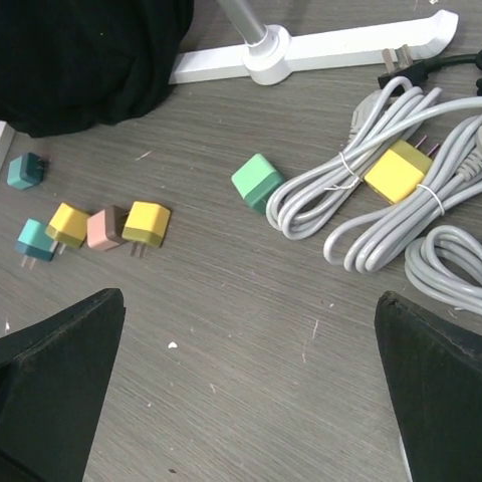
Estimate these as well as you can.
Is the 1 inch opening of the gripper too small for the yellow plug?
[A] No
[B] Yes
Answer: B
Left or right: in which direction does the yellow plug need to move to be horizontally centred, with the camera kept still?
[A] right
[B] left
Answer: B
